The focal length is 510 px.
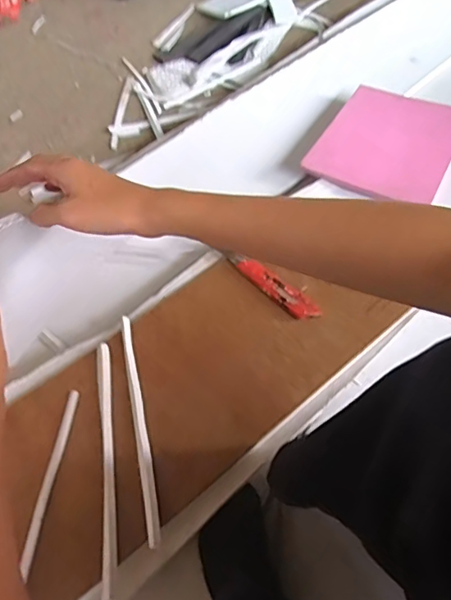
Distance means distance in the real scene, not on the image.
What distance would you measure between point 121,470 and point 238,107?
703 mm

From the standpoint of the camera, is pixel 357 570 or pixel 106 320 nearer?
pixel 357 570

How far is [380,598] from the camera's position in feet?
1.965

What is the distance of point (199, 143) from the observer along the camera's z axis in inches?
37.63

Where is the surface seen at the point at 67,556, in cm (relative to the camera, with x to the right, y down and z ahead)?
(-16.9, 26.4, 60.5)

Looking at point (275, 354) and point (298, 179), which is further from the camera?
point (298, 179)

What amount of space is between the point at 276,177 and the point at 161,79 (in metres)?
0.476

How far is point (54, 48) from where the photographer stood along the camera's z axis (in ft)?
4.110

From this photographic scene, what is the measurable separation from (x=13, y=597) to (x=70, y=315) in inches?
21.16

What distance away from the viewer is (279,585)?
60.5 cm

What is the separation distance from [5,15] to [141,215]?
53.05 inches

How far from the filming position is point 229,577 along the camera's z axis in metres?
0.606

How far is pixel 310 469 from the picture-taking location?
1.924ft

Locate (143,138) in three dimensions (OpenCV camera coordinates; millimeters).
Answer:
(-181, -357, 1071)

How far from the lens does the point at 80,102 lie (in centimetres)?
114.2

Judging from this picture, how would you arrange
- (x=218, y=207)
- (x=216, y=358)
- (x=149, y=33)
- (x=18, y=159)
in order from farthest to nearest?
1. (x=149, y=33)
2. (x=18, y=159)
3. (x=216, y=358)
4. (x=218, y=207)

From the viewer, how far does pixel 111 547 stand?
589mm

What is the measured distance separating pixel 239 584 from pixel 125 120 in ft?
2.927

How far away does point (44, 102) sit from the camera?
45.45 inches

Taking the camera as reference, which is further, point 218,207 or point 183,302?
point 183,302

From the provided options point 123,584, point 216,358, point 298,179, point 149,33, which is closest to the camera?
point 123,584

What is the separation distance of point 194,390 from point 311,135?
58.0cm

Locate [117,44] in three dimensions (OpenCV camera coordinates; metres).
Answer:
(-0.285, -0.669, 1.219)
